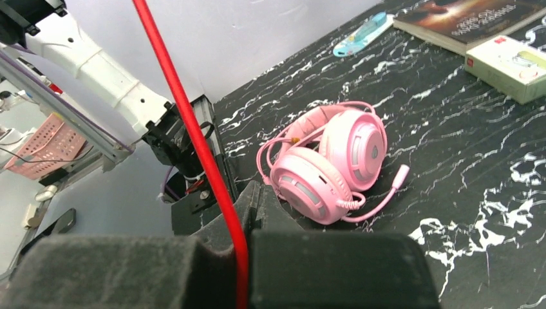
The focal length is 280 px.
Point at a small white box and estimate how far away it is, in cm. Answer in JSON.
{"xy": [505, 62], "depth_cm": 37.3}
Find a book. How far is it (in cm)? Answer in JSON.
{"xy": [456, 24], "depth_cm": 50.8}
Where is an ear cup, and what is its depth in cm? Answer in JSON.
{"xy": [353, 141], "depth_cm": 31.6}
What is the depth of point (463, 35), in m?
0.475
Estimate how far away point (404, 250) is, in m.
0.032
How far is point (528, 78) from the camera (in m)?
0.341
